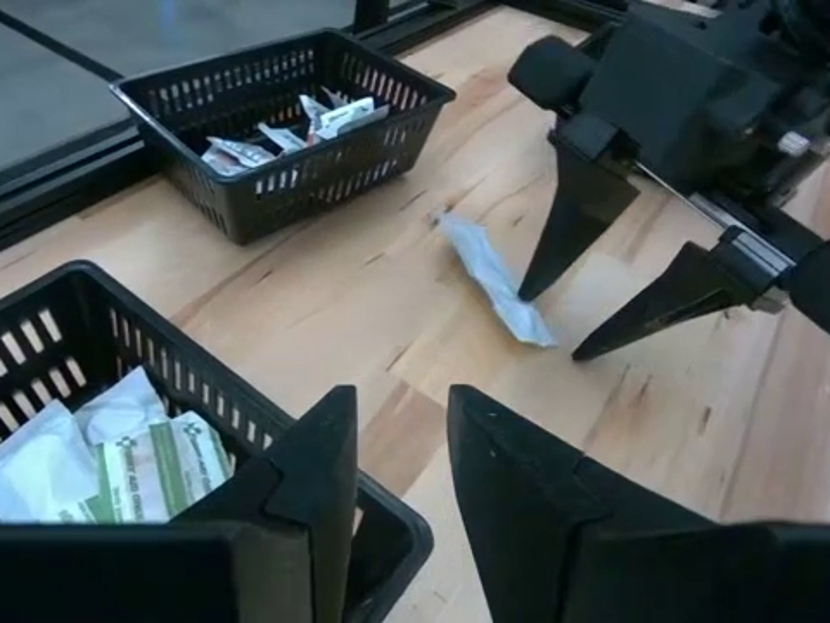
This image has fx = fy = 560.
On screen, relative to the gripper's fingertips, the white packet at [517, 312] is higher.
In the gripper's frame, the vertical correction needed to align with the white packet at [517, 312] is 3.4 centimeters down.
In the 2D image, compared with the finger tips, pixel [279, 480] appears lower.
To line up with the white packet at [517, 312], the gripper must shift right.
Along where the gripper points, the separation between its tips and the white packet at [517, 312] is 15.7 centimeters.
